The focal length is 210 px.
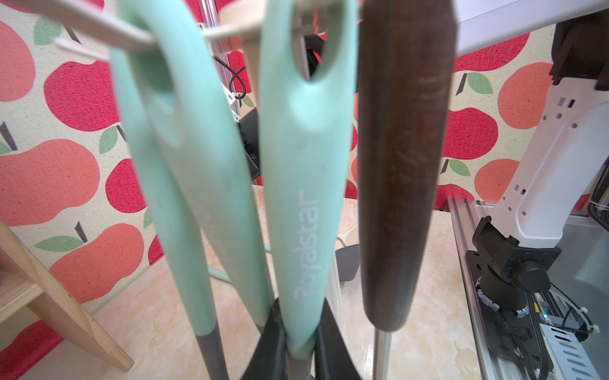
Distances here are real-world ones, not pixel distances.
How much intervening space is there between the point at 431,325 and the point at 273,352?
41.6 cm

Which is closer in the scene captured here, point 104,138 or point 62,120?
point 62,120

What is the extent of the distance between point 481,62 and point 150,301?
88.5 centimetres

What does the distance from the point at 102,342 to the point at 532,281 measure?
618 mm

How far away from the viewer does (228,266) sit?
7.5 centimetres

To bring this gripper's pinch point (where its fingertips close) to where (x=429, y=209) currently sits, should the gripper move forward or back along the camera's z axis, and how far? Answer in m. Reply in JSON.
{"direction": "back", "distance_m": 0.034}

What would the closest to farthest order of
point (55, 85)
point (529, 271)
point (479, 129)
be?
1. point (529, 271)
2. point (55, 85)
3. point (479, 129)

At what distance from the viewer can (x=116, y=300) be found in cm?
47.8

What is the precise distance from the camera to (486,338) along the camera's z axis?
0.333m

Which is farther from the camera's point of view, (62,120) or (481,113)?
(481,113)

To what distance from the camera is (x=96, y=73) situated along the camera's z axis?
46.3 cm

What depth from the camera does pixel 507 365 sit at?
307 millimetres

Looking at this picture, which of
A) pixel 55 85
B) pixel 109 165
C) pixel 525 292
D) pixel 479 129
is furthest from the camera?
pixel 479 129

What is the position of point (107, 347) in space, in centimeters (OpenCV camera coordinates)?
(-30.0, 23.5, 33.0)

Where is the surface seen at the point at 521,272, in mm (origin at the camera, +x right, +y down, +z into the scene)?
(295, 108, 284)

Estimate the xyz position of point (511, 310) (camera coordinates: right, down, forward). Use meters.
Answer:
(0.336, 0.186, 0.339)

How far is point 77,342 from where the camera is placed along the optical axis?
382 millimetres

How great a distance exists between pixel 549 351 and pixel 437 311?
0.136 meters

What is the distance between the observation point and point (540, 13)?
0.514 feet

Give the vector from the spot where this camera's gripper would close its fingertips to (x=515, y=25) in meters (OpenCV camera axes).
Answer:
(0.160, -0.163, 0.063)

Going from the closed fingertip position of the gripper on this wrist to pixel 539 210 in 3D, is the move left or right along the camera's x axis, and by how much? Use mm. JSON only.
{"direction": "right", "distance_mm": 288}

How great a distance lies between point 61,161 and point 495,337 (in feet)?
2.726

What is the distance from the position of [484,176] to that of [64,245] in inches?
39.39

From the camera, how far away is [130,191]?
21.15 inches

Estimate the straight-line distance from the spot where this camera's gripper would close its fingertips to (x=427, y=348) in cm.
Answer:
36.4

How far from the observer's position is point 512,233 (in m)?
0.286

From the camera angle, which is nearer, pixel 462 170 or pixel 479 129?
pixel 479 129
